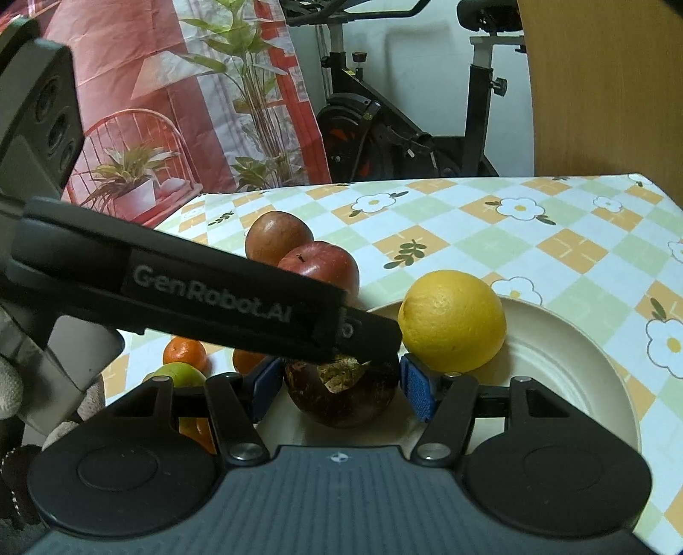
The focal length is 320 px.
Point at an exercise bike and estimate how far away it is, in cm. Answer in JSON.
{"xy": [371, 141], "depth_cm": 108.2}
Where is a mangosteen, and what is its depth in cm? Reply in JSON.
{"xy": [345, 392], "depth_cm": 11.7}
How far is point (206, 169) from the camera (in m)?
0.913
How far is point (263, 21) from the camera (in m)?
0.803
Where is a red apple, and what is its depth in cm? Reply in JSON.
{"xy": [321, 261], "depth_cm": 20.1}
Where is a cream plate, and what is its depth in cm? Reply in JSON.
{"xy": [544, 347], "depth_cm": 15.1}
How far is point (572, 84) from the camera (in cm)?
30.5
